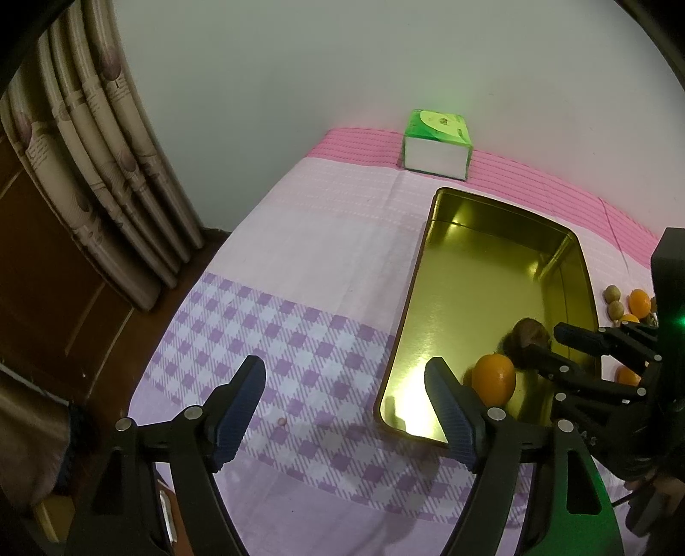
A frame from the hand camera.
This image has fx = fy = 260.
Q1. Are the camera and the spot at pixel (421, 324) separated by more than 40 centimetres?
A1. no

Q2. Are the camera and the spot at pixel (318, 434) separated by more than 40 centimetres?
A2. no

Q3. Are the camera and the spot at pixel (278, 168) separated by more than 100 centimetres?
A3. no

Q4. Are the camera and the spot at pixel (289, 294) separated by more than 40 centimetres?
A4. no

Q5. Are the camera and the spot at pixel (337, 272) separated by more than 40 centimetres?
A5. no

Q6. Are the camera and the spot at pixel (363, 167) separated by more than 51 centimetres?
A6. no

